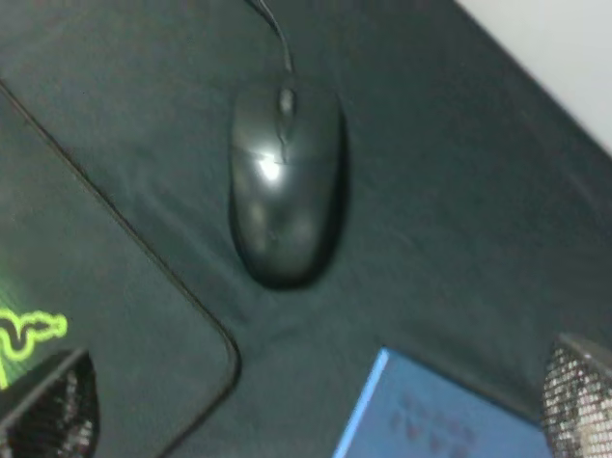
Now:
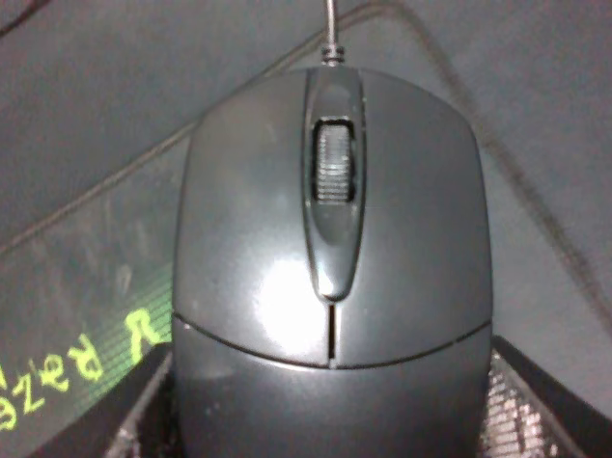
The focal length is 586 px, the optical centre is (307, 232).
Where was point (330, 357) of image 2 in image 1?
moved
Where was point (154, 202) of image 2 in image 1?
out of view
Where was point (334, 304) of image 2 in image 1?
moved
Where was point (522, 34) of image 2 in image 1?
[53, 41]
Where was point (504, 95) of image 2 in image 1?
[46, 81]
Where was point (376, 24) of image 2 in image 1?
out of view
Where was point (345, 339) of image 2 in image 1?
moved
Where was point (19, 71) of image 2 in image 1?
out of view
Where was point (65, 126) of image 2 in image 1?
out of view
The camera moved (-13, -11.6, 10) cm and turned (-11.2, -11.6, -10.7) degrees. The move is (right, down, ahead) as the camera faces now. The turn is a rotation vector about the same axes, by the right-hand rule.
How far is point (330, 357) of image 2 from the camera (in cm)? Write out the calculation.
Match in image 1: it moved, so can't triangulate
Depth by eye ≈ 8.3 cm
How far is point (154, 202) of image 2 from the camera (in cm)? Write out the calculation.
Match in image 1: out of view, so can't triangulate
Depth by eye ≈ 24.1 cm
